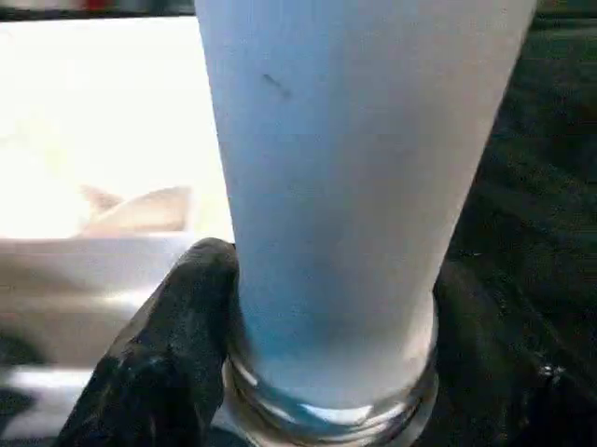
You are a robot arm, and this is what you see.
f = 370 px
Tell me the distance from the viewpoint to the spot at (368, 432). -> 0.079 meters
Depth reading at the spot at (408, 418)? -> 0.081 meters
The spot at (267, 419) is how far from the spot at (368, 432)? -> 0.022 meters
From where this photo was taken, how far away is the spot at (405, 401)? -> 0.081 meters
what is distance between the spot at (405, 401) and the spot at (408, 418) -> 0.004 meters
